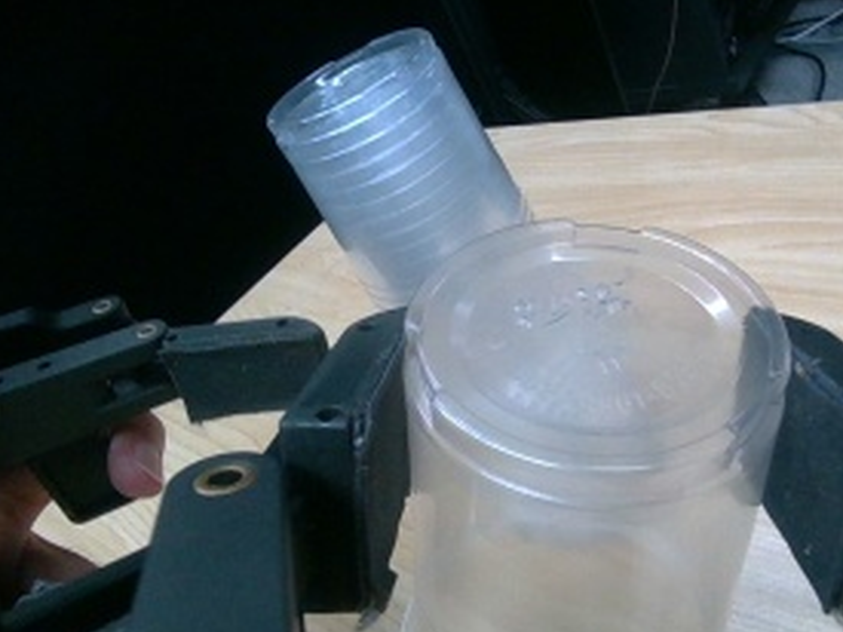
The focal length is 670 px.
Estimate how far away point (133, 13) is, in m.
1.01
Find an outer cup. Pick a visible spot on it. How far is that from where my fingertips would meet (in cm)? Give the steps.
Where the fingertips would meet: pixel (566, 369), depth ≈ 11.2 cm
Outer cup: pixel (599, 366), depth ≈ 8.4 cm
Forward = object depth − fingertip depth = 8.4 − 11.2 = -2.8 cm
Right of the fingertips ≈ 0.2 cm
Down from the fingertips ≈ -0.2 cm
Straight-line distance = √(forward² + right² + down²) = √((-2.8)² + 0.2² + (-0.2)²) = 2.8 cm
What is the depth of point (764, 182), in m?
0.38
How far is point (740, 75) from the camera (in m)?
1.60
